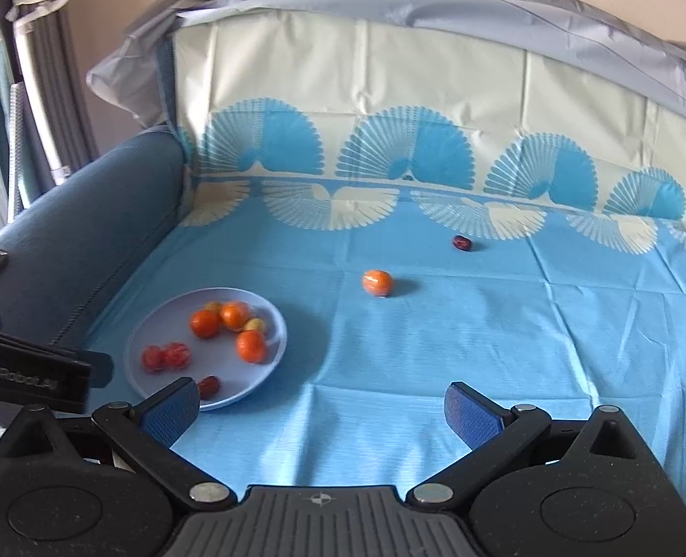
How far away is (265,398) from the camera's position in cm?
38.0

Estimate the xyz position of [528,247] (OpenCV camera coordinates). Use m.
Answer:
(0.318, -0.056, 0.595)

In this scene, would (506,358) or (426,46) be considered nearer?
(506,358)

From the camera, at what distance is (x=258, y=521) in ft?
0.16

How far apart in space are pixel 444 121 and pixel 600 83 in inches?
14.52

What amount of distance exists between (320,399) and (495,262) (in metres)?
0.35

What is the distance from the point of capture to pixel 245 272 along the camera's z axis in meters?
0.56

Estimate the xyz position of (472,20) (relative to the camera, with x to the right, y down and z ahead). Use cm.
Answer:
(24.9, -48.6, 56.1)

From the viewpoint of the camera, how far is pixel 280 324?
1.461 ft

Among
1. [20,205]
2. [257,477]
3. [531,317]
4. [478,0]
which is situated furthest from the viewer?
[20,205]

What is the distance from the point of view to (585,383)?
37.2 cm

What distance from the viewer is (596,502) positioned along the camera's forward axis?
1.82 inches

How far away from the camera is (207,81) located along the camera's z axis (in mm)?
667

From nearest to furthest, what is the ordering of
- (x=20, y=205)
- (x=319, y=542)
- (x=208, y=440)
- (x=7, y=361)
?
(x=319, y=542) → (x=7, y=361) → (x=208, y=440) → (x=20, y=205)

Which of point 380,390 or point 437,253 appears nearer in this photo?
point 380,390

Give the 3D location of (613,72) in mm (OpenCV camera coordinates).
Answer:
(563, -429, 546)

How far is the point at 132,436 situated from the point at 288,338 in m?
0.39

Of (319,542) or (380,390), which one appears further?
(380,390)

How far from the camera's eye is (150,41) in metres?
0.62

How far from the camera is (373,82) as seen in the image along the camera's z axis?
65.4cm

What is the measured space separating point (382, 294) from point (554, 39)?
2.011ft

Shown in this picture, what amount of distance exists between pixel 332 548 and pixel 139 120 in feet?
3.08

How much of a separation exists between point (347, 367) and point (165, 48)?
745 millimetres
